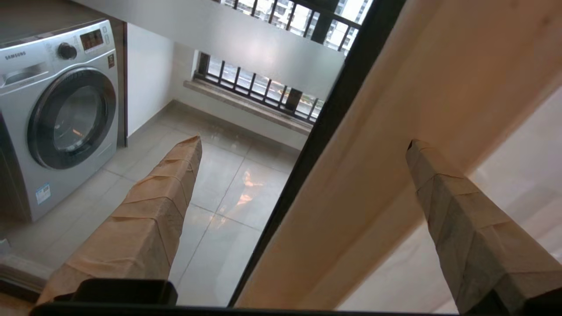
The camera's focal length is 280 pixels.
Prompt: Depth to the spot at pixel 40,34, please.
Response: About 0.98 m

Prompt: At which pixel can you see a silver front-loading washing machine, and how far away, in meters?
Response: 59,114, 1.14 m

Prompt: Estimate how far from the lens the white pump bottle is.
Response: I'd need a view that shows the white pump bottle, and this one doesn't.

